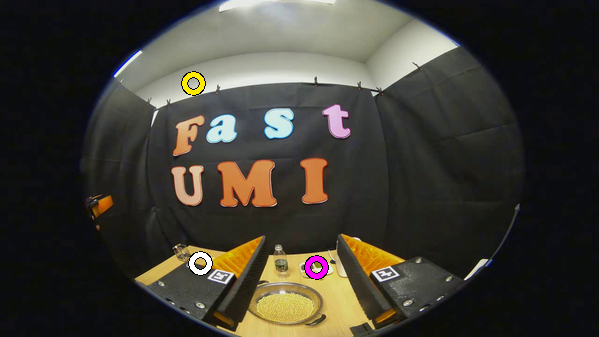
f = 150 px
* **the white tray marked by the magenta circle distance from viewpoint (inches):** 22.6
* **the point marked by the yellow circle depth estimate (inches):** 42.6
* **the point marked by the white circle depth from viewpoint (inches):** 21.0
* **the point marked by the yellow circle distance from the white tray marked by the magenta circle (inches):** 85.9
